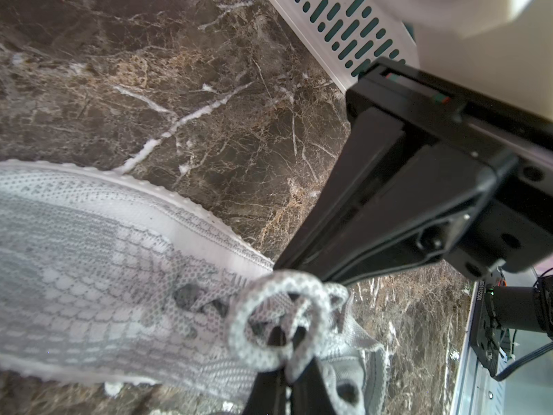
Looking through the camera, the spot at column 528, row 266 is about 83 mm away.
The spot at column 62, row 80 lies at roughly 147 mm from the camera.
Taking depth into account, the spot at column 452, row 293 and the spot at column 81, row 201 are 439 mm apart.
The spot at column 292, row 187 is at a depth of 221 mm.
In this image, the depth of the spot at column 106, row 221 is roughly 116 mm.
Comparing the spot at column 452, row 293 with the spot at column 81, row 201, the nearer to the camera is the spot at column 81, row 201.
